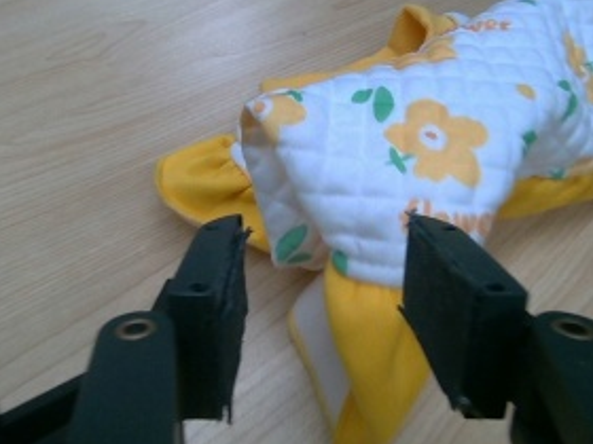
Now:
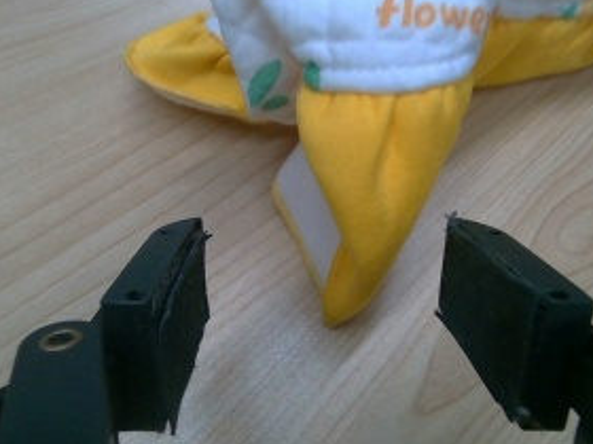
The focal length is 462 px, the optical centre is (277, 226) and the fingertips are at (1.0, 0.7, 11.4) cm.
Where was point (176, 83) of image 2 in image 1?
[201, 210]
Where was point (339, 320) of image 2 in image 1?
out of view
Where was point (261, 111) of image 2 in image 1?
[287, 263]
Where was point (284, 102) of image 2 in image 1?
[307, 257]
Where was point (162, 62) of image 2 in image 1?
[189, 191]
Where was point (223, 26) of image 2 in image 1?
[256, 191]
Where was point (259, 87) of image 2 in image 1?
[286, 246]
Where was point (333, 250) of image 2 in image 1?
[344, 394]
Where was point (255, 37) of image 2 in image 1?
[285, 204]
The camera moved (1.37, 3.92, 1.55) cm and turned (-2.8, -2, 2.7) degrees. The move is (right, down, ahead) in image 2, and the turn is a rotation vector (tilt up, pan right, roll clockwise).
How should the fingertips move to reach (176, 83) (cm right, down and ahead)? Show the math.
In image 1: (201, 210)
Lens distortion: small
Without the rotation = (201, 210) rotated by (2.8, 2, -2.7) degrees = (216, 191)
Parallax in y = 191 - 83 = 108 px
Pixels from centre = 191 - 226 = -35 px
Depth = (focal length × move down - pixels from centre × move ahead) / parallax = (462 × 3.92 - (-35) × 1.55) / 108 = (1811.04 - (-54.25)) / 108 = 1865.29 / 108 = 17.3 cm
Right of the camera = (x - centre x) × depth / focal length = (176 - 277) × 17.3 / 462 = -3.8 cm
Down from the camera = (y - centre y) × depth / focal length = (83 - 226) × 17.3 / 462 = -5.4 cm
From the fingertips = (right, down, depth) - fingertips = (-3.8, -5.4, 17.3) - (1.0, 0.7, 11.4) = (-4.8, -6.1, 5.9) cm
Is that point where the fingertips would close? no
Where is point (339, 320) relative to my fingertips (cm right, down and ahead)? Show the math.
In image 1: out of view, so can't triangulate
Estimated depth ≈ 13.4 cm
Right of the camera = (x - centre x) × depth / focal length = (339 - 277) × 13.4 / 462 = 1.8 cm
Down from the camera = (y - centre y) × depth / focal length = (320 - 226) × 13.4 / 462 = 2.7 cm
From the fingertips = (right, down, depth) - fingertips = (1.8, 2.7, 13.4) - (1.0, 0.7, 11.4) = (0.8, 2.0, 2.0) cm
Is that point where the fingertips would close? no
